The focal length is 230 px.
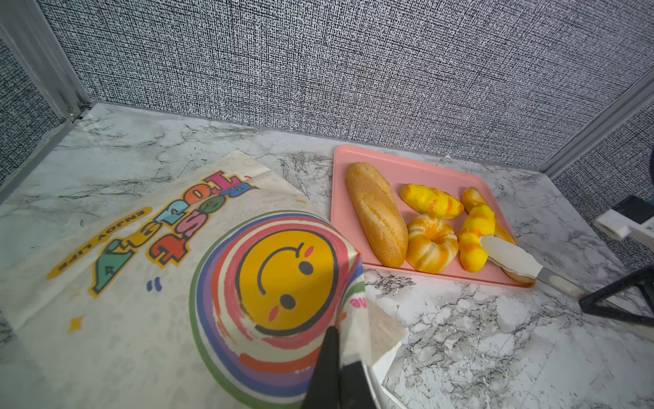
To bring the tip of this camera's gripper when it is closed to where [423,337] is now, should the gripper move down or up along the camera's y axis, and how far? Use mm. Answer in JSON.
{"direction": "down", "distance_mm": 113}

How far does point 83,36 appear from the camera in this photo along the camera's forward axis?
37.6 centimetres

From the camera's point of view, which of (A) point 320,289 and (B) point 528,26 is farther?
(B) point 528,26

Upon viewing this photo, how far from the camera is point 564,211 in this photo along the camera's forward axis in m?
0.594

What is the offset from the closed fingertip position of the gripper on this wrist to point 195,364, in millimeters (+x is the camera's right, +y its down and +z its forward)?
(-63, 15, 9)

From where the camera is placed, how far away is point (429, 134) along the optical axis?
59.0 cm

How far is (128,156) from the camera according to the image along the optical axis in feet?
1.194

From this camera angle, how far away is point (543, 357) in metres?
0.340

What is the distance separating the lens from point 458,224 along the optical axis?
18.08 inches

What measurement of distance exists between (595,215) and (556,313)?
0.427 m

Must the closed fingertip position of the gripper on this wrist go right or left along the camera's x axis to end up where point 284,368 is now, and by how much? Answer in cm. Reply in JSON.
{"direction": "left", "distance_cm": 2.1}

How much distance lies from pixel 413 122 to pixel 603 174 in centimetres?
54.1

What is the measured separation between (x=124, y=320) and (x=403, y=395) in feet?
0.935

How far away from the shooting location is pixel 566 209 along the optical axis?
1.968 ft

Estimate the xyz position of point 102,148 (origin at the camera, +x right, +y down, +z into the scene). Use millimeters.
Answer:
(-372, -92, 361)

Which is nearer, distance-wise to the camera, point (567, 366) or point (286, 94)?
point (567, 366)

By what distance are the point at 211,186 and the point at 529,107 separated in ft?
2.382

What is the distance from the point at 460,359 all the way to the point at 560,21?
1.966ft

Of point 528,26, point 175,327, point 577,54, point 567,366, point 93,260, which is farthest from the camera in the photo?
point 577,54

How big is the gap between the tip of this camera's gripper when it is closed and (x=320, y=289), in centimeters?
2.7

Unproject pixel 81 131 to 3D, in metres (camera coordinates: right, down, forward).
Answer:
(-0.414, -0.120, 0.370)

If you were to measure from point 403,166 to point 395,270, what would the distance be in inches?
10.41

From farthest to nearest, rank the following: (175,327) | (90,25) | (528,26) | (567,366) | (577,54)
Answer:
1. (577,54)
2. (528,26)
3. (90,25)
4. (567,366)
5. (175,327)

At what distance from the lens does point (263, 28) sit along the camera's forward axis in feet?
1.301

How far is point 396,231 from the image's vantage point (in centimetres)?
35.1

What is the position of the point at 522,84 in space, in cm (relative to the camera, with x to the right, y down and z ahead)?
(42.4, -26.9, 51.9)
